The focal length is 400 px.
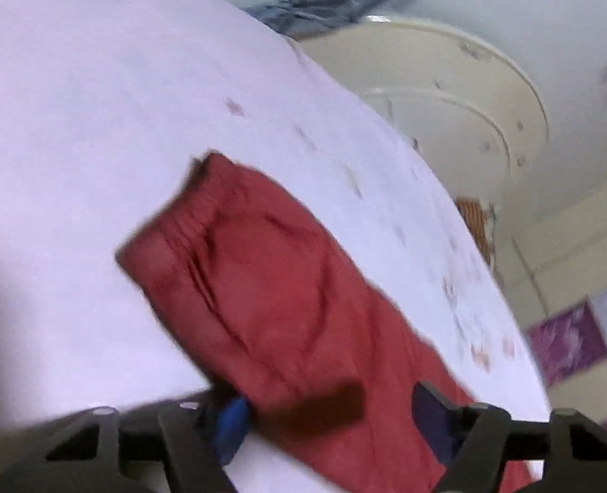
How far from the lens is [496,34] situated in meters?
0.898

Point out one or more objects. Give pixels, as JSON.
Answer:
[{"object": "sheet", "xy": [52, 146]}]

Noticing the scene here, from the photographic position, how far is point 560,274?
200.9 cm

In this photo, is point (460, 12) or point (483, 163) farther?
point (483, 163)

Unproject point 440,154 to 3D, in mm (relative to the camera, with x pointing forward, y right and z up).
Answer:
(1273, 453, 320)

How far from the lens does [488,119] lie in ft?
3.785

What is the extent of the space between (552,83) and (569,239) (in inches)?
49.72

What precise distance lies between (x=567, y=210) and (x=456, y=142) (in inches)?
52.68

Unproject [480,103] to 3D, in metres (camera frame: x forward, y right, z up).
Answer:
(1.078, 0.524, 0.450)

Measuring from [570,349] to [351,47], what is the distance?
2.078 metres

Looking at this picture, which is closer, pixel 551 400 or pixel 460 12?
pixel 460 12

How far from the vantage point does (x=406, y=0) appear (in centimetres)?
76.1

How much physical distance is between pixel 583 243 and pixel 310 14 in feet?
6.786

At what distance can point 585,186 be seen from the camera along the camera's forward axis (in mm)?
1817

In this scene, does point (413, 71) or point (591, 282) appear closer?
point (413, 71)

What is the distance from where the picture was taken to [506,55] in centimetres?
91.3

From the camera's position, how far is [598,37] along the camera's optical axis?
0.912 m

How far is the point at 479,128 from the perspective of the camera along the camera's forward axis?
1189mm
